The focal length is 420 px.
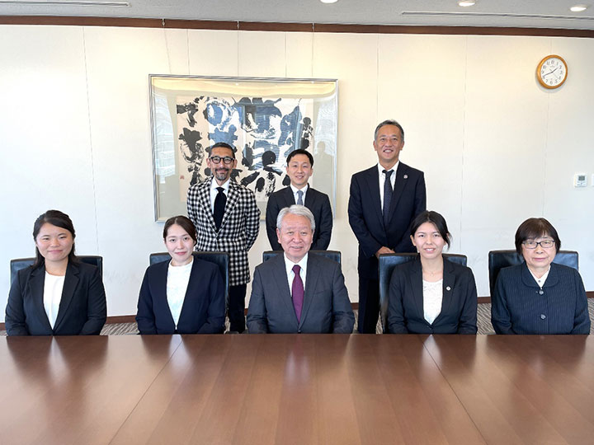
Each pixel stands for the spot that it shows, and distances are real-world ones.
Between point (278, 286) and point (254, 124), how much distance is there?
265 cm

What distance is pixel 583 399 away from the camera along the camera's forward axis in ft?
4.51

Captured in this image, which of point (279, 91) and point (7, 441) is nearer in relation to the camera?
point (7, 441)

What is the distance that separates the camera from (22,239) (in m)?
4.37

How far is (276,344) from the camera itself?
181 centimetres

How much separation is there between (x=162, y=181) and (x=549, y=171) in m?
4.31

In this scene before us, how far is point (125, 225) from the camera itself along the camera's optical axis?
445 centimetres

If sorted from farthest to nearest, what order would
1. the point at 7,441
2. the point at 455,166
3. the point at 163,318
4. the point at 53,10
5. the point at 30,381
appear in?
1. the point at 455,166
2. the point at 53,10
3. the point at 163,318
4. the point at 30,381
5. the point at 7,441

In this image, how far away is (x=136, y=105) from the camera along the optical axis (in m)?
4.30

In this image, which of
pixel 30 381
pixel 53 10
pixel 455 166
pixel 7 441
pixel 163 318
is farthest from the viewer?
pixel 455 166

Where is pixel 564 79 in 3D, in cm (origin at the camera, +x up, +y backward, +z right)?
(158, -466, 296)

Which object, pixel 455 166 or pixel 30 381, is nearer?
pixel 30 381

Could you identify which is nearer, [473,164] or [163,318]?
[163,318]

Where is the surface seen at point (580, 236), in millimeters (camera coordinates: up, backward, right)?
(-160, -4980, 3340)

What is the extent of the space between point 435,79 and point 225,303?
3.48 m

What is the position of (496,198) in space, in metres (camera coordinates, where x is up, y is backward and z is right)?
(0.28, -4.81, 2.27)

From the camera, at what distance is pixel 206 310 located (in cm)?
239

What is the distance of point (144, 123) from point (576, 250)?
5.06 m

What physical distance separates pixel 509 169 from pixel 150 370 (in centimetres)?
449

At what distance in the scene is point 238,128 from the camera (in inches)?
175

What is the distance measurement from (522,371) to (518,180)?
3.80 m

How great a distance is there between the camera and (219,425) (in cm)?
124

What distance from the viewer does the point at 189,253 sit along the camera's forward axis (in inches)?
94.2
